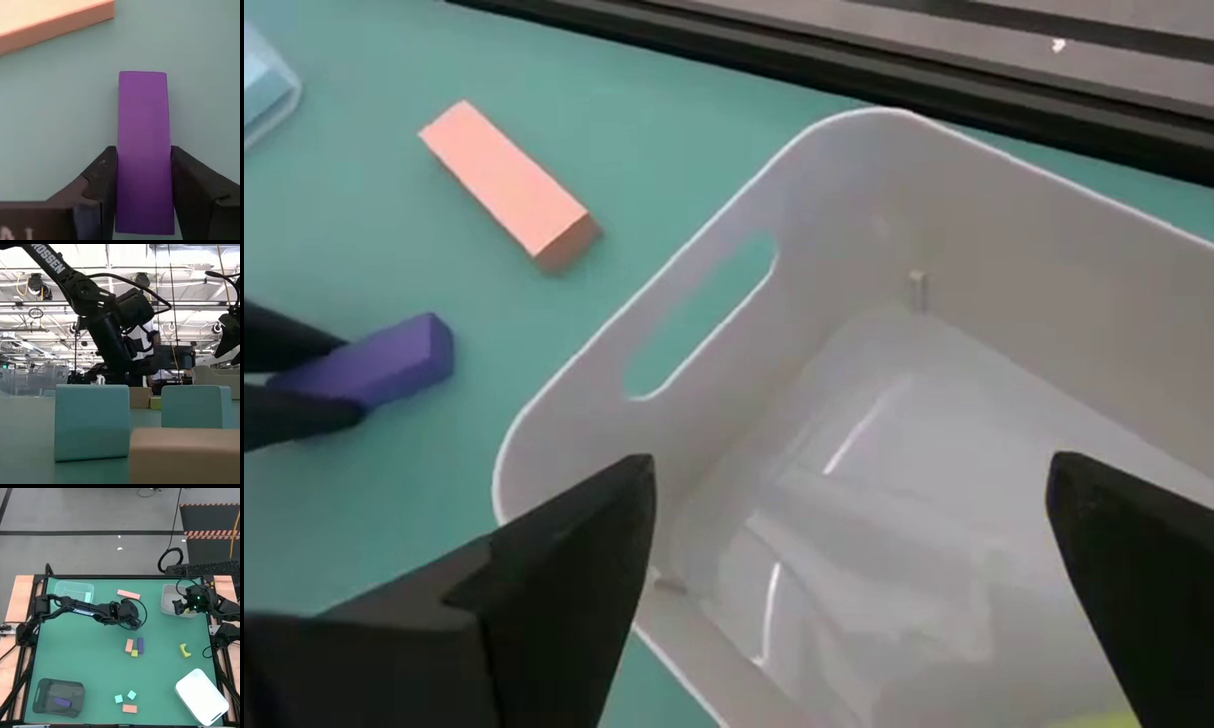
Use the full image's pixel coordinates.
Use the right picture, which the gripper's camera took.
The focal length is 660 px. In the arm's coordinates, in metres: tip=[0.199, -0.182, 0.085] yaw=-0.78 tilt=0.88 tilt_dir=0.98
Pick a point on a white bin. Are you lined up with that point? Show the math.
White bin: at (741, 384)
Where the gripper would land if it went straight down: (895, 586)
Offset right in the image ~ -0.041 m
Offset up in the image ~ 0.058 m
Image right, in the arm's axes = (cos(yaw), sin(yaw)) = (cos(-0.78), sin(-0.78)) = (0.711, -0.703)
Image up, in the arm's axes = (-sin(yaw), cos(yaw)) = (0.703, 0.711)
Move = offset right * image right + offset up * image up = -0.041 * (0.711, -0.703) + 0.058 * (0.703, 0.711) = (0.012, 0.070) m
Goal = tip + move = (0.199, -0.182) + (0.012, 0.070) = (0.211, -0.112) m
Length of the move = sqrt(0.012**2 + 0.070**2) = 0.071 m
Lined up (within 0.02 m)? 0.071 >= 0.02, so no
